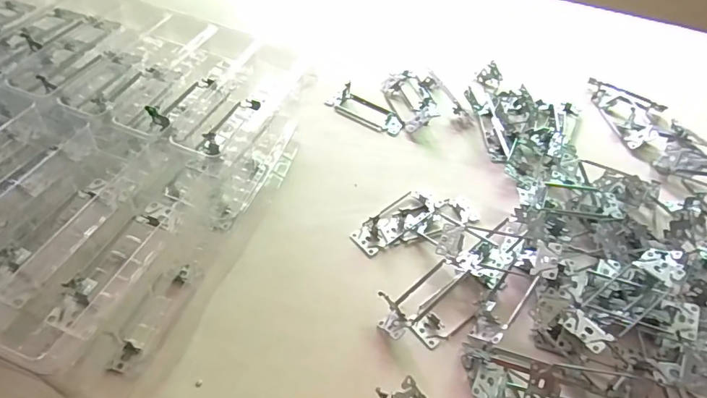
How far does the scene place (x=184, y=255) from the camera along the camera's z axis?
0.412 metres

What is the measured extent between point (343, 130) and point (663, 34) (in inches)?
23.96

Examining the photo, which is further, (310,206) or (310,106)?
(310,106)

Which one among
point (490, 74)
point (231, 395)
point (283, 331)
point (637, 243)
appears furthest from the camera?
point (490, 74)

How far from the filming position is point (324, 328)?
396 mm

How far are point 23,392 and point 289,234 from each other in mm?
237

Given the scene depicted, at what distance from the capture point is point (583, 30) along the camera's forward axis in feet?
2.571

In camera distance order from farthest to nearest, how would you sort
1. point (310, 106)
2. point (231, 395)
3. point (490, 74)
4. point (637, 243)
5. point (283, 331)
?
point (490, 74) > point (310, 106) > point (637, 243) > point (283, 331) > point (231, 395)

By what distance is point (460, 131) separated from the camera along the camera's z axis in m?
0.572

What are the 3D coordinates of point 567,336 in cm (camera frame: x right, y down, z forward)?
(17.8, 11.4, 38.0)

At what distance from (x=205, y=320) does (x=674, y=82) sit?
0.747 metres

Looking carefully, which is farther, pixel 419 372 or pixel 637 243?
pixel 637 243

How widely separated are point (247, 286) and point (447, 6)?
687 mm

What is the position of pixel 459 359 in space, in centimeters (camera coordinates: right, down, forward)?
(8.9, 13.5, 38.5)

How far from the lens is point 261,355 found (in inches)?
14.85

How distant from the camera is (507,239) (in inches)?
17.54

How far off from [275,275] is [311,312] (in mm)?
50

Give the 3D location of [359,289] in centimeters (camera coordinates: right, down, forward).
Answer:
(0.6, 8.4, 42.1)

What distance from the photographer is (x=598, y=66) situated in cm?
73.9

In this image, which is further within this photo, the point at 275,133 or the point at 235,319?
the point at 275,133

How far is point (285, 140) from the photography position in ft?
1.666

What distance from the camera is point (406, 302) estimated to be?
16.23 inches

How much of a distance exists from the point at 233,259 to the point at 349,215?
12.4 centimetres
